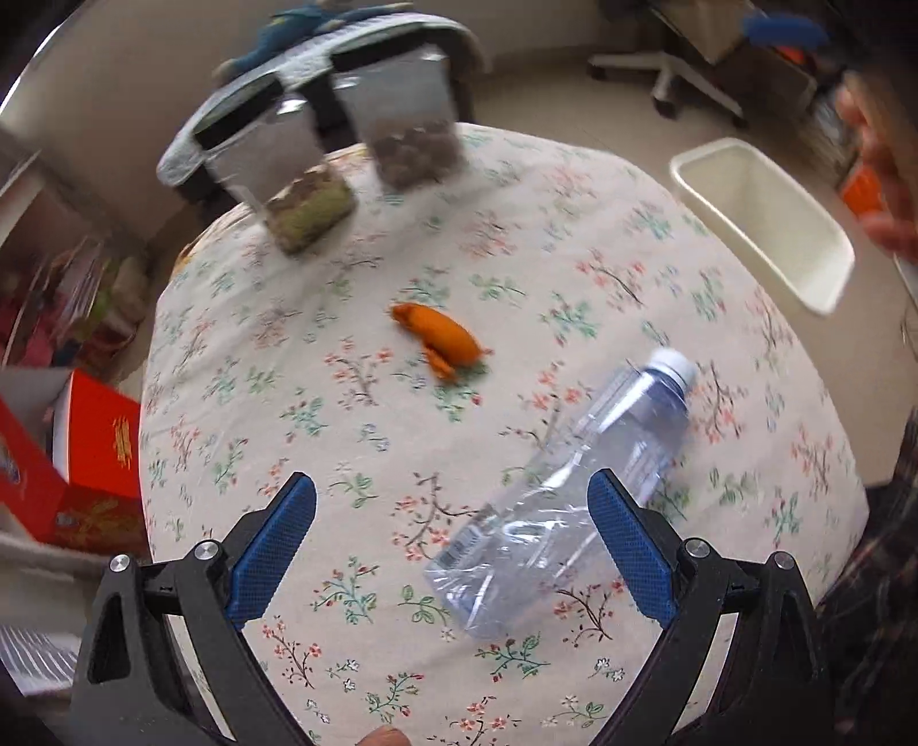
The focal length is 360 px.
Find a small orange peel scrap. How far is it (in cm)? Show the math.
Pixel: (442, 339)
Opposite edges: (414, 302), (464, 369)
Apparent span = √((464 − 414)² + (369 − 302)²) = 84 px
True span ≈ 5.5 cm
Distance = focal length × true span / apparent span = 360 × 5.5 / 84 = 23.6 cm
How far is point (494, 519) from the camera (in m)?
0.156
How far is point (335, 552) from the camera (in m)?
0.198
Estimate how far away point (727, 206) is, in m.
0.346
